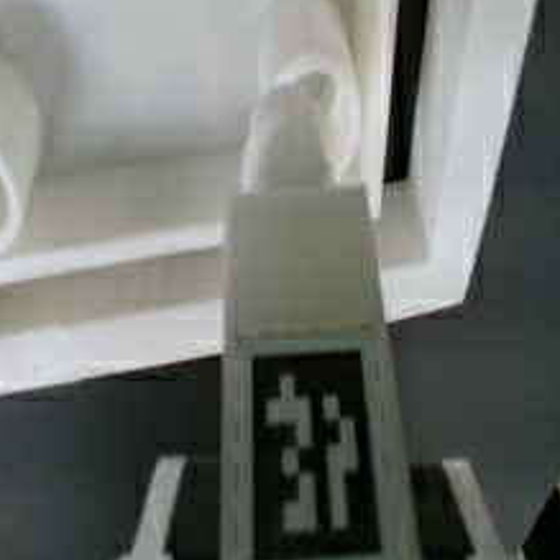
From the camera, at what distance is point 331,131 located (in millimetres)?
146

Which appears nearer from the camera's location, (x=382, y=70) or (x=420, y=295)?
(x=382, y=70)

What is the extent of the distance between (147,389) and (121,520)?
9.7 cm

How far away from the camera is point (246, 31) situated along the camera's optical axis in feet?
0.47

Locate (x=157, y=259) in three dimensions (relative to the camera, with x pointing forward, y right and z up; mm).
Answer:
(174, -53, 5)

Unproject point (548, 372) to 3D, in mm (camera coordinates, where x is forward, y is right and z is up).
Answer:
(257, 171, -33)

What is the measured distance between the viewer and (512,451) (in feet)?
0.98

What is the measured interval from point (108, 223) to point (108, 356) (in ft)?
0.12

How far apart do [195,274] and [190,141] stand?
1.23 inches

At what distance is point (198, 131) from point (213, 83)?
0.01m

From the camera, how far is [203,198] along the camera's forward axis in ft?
0.51

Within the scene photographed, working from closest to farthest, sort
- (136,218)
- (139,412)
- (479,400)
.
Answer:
(136,218) < (139,412) < (479,400)

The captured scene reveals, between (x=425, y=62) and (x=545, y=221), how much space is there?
9.5 centimetres

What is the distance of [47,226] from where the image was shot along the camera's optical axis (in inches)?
6.05

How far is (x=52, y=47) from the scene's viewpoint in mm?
142

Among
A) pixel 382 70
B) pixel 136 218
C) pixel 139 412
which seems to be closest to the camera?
pixel 382 70

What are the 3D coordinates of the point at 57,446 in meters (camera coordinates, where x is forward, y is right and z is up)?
(0.247, -0.134, -0.057)

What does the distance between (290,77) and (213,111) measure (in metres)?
0.04

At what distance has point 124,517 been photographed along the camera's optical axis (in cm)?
29.3

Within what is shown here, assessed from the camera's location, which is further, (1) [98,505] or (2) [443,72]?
(1) [98,505]

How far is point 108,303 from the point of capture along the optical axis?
0.17m

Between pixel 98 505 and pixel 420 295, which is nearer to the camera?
pixel 420 295

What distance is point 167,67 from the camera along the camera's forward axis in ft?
0.49
